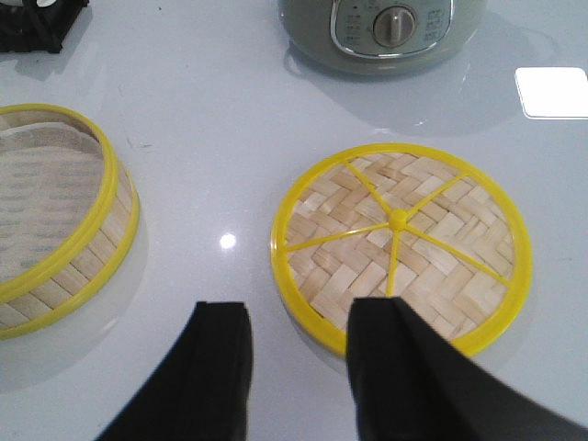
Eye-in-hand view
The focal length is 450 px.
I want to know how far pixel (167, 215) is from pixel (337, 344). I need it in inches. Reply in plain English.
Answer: Around 8.4 inches, point to point.
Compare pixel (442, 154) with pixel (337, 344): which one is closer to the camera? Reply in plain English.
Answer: Going with pixel (337, 344).
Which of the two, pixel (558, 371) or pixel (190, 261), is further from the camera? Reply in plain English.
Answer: Probably pixel (190, 261).
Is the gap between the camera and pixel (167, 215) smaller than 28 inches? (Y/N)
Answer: Y
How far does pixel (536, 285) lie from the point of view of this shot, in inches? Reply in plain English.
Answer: 15.1 inches, roughly.
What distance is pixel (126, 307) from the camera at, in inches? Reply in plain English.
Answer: Estimated at 15.7 inches.
